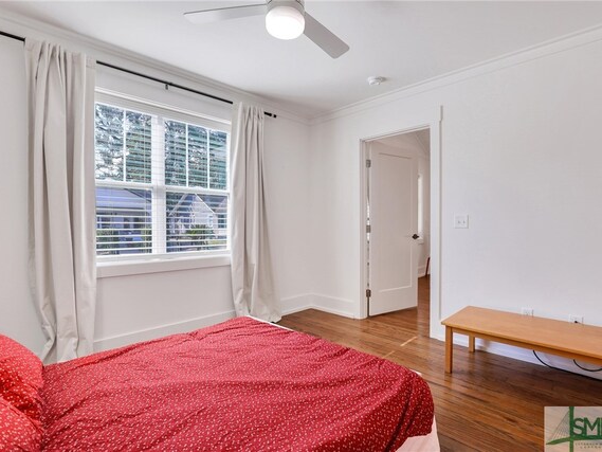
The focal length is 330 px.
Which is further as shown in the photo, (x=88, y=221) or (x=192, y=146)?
(x=192, y=146)

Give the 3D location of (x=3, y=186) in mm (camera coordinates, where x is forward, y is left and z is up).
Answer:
(2378, 2082, 275)

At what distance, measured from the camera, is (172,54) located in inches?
112

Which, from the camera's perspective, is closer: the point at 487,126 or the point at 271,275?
the point at 487,126

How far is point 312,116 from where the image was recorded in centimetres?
440

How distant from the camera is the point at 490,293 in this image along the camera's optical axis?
2848mm

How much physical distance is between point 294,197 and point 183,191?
1468mm

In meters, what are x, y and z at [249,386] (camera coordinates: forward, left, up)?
(1.35, 0.21, -0.66)

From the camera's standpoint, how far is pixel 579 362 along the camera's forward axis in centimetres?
241

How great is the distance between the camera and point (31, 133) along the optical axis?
2450 mm

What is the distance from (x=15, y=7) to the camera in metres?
2.28

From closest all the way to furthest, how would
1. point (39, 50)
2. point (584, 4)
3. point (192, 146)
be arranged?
point (584, 4) < point (39, 50) < point (192, 146)

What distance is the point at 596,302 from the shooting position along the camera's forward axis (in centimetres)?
233

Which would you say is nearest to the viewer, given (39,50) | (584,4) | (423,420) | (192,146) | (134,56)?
(423,420)

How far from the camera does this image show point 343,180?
13.4ft

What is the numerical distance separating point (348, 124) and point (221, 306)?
8.57 ft

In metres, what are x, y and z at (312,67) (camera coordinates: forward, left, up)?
(2.99, -0.11, 1.46)

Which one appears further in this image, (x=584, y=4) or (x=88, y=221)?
(x=88, y=221)

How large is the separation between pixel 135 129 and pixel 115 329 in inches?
69.9

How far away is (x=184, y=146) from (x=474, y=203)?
2874 mm

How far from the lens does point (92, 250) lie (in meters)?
2.69

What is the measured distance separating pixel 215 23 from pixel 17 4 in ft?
4.19

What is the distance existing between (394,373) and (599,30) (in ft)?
9.37
